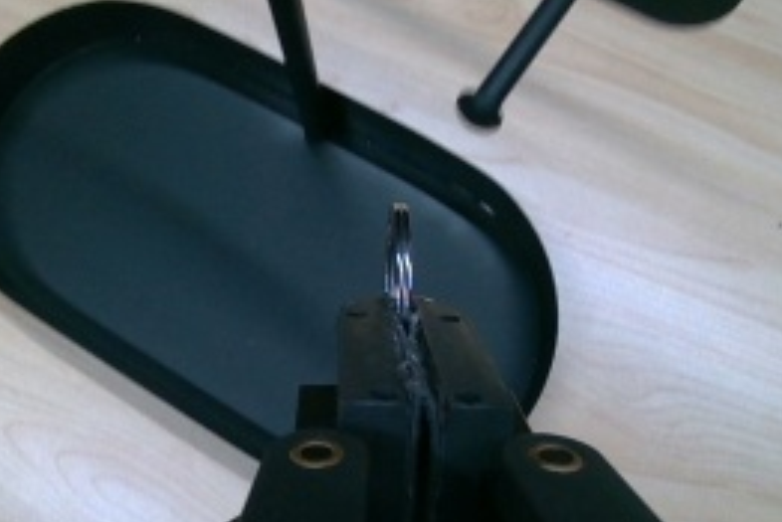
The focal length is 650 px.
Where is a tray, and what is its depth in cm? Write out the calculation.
Pixel: (85, 198)
Edge pixels: (162, 398), (337, 93)
Size in pixels = √((337 - 162)² + (398 - 93)²) = 352 px
Physical size ≈ 16.0 cm
Distance = focal length × physical size / size in pixels = 650 × 16.0 / 352 = 29.5 cm
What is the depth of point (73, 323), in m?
0.307
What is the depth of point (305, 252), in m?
0.305
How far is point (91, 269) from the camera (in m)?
0.313
